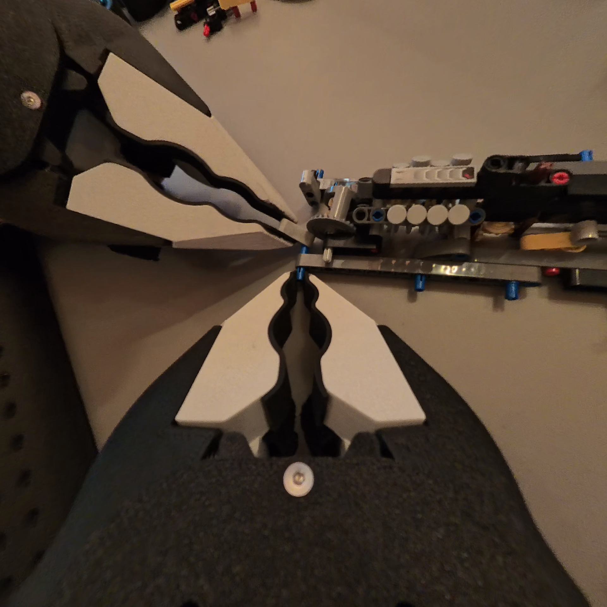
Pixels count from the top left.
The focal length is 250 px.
Q: what depth is the spot at pixel (145, 225) at
I need it in centimetres. Digits only.
A: 11.5
Q: how far behind the spot at pixel (596, 223), depth-wise, is the spot at pixel (32, 406)? I need it in centimetres. Digits only.
A: 5.3
Q: how far the long side beam at (410, 265) from the spot at pixel (596, 223)
I need it in centimetres. Digits only.
A: 7.1
Q: What is the depth value of the spot at pixel (78, 426)? I need it in centimetres. Digits only.
A: 16.0
Q: Check which of the spot at pixel (497, 224) and the spot at pixel (190, 447) is farther from the camera.
A: spot at pixel (497, 224)
Q: What is the depth value of the long side beam at (410, 265)? I need it in centimetres. Digits only.
A: 13.2
